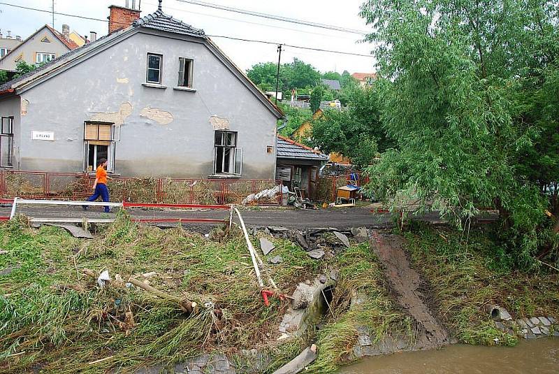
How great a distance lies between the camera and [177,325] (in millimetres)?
9062

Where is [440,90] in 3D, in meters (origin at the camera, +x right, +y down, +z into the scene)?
(3.81, -2.28, 11.73)

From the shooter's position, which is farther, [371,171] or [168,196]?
[168,196]

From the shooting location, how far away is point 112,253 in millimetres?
10945

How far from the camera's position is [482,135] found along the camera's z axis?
11836mm

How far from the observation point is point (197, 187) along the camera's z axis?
18375mm

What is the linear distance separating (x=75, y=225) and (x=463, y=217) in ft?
35.4

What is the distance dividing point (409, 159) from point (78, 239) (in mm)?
8024

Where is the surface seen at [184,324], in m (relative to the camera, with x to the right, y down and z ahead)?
(-1.71, 2.48, 8.95)

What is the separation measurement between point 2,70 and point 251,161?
16.6 meters

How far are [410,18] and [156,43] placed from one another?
32.4 feet

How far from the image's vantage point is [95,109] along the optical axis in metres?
17.0

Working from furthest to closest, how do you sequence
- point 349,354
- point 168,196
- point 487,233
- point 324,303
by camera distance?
1. point 168,196
2. point 487,233
3. point 324,303
4. point 349,354

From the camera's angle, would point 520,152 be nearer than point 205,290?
No

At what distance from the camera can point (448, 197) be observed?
1140 cm

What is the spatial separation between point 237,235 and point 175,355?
4699 millimetres

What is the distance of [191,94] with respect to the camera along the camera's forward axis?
18734 millimetres

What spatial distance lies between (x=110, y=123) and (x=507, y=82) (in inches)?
495

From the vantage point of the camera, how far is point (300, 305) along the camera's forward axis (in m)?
10.5

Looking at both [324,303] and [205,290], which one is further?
[324,303]

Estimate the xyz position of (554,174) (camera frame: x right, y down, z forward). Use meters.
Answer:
(7.20, -0.33, 13.00)

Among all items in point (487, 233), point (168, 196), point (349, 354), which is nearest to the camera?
point (349, 354)

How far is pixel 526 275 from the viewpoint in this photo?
1328 centimetres
